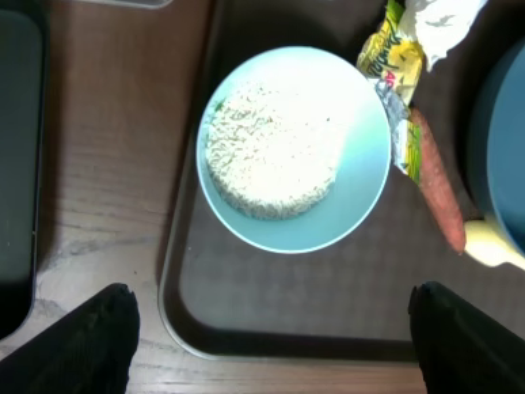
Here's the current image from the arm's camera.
claw tip to the yellow spoon at pixel [489, 249] distance (centimeters)	30.9
claw tip to the bowl at pixel [314, 230] distance (centimeters)	18.5
